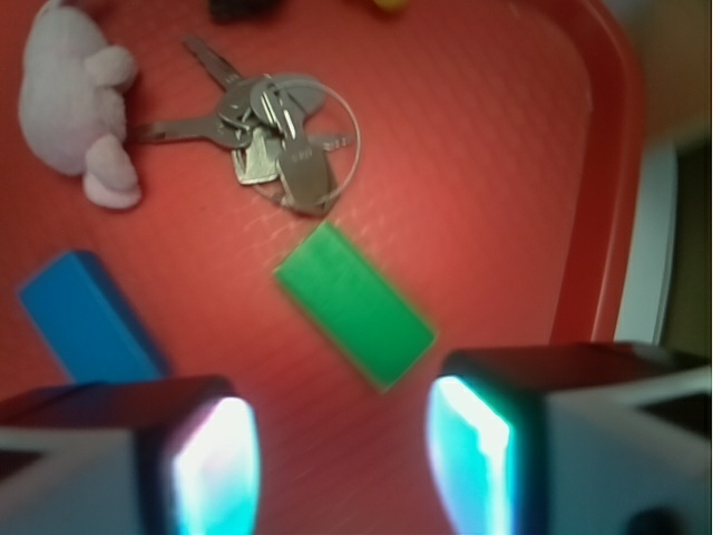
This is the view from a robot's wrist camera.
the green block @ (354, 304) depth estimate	14 cm
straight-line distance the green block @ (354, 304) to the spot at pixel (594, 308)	10 cm
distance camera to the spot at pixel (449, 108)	16 cm
